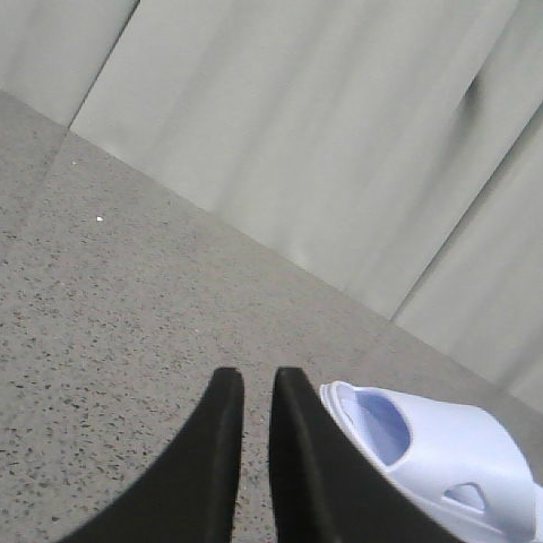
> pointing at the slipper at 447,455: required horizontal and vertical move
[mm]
right 107, down 146
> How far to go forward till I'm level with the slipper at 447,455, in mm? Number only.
155
